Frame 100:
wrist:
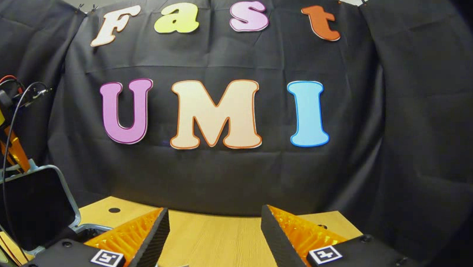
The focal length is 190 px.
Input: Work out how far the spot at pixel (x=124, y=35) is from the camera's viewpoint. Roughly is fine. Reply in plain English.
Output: The z-distance from the camera to the spot at pixel (x=124, y=35) is 0.74 metres.
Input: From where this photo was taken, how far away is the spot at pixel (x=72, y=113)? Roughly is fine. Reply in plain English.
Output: Along the camera's viewing axis, the spot at pixel (x=72, y=113) is 0.72 metres out.
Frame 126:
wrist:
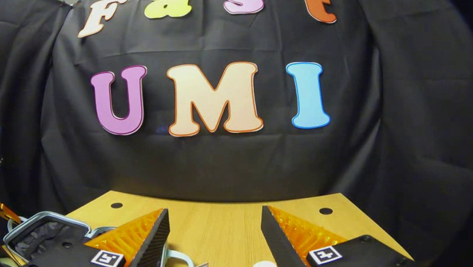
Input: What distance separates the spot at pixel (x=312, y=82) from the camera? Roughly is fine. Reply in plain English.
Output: Seen from the camera, the spot at pixel (x=312, y=82) lies at a depth of 0.72 metres.
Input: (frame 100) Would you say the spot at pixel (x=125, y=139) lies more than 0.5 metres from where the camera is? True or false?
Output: true
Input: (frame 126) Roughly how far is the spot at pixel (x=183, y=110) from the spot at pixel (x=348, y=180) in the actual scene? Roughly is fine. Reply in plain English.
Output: As the crow flies, the spot at pixel (x=183, y=110) to the spot at pixel (x=348, y=180) is 0.84 metres.
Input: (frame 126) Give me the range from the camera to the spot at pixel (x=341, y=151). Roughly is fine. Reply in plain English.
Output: As far as I can tell, the spot at pixel (x=341, y=151) is 0.75 metres from the camera.
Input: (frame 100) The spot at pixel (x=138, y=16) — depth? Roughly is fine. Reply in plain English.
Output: Seen from the camera, the spot at pixel (x=138, y=16) lies at a depth of 0.75 metres.
